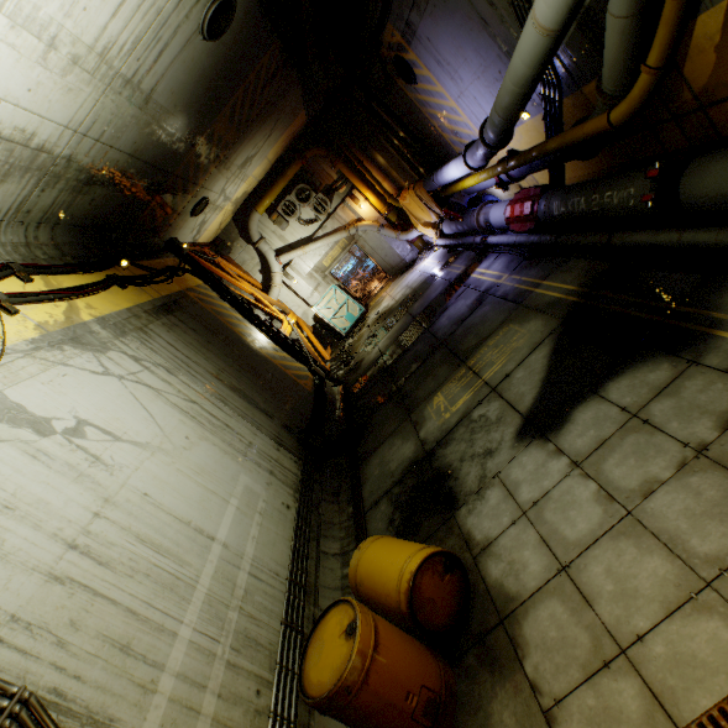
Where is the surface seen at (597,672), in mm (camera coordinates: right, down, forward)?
(1676, 2210, 2791)

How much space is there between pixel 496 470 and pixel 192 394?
516 centimetres

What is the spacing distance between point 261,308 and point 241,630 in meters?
12.5

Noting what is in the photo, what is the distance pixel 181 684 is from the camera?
341 centimetres

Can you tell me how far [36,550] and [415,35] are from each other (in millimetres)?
11094

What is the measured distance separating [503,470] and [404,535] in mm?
1707

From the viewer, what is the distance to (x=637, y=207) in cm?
551

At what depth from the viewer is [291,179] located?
1733cm

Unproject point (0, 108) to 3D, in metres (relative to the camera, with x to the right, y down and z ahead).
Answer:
(-4.28, -3.02, 4.76)

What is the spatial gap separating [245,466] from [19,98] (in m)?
5.60

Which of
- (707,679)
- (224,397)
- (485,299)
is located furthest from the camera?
(485,299)

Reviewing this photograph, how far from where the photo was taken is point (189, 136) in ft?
29.7

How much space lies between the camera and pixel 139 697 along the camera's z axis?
10.3 feet

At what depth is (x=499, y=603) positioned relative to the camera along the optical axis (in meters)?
3.72

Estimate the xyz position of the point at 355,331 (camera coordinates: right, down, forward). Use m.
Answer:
(-0.36, -1.43, 17.61)

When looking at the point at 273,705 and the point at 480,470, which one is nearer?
the point at 273,705

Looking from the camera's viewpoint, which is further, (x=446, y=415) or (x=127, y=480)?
(x=446, y=415)

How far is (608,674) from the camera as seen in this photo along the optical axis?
2.74 meters

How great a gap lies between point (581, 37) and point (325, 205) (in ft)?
41.3

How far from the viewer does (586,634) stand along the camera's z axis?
300cm

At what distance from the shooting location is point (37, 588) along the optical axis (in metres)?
3.21

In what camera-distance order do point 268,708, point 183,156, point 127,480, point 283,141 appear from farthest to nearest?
point 283,141
point 183,156
point 127,480
point 268,708

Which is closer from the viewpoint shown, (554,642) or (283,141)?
(554,642)
